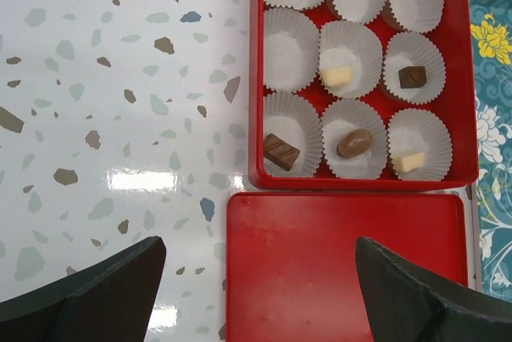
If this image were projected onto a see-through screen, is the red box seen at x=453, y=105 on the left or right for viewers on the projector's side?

Right

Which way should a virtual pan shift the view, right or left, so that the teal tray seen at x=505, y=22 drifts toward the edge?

Left

